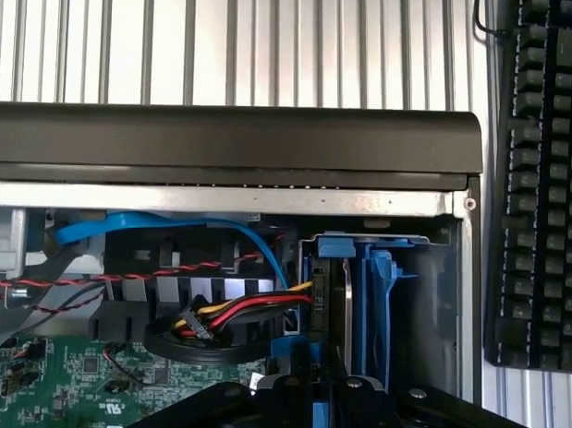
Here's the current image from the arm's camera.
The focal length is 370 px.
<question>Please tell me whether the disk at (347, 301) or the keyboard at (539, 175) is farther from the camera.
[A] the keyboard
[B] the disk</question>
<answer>A</answer>
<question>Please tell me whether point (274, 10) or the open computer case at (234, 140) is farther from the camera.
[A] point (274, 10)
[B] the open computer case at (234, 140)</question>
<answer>A</answer>
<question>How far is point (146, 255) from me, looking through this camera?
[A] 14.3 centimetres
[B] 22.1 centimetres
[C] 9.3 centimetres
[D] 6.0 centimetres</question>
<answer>B</answer>
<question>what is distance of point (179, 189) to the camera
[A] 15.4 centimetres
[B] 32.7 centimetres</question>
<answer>A</answer>
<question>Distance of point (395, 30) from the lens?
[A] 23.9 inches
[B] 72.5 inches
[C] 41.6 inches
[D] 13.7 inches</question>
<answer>D</answer>
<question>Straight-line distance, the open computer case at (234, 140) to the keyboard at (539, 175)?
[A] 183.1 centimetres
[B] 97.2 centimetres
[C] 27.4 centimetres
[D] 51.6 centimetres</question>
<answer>C</answer>
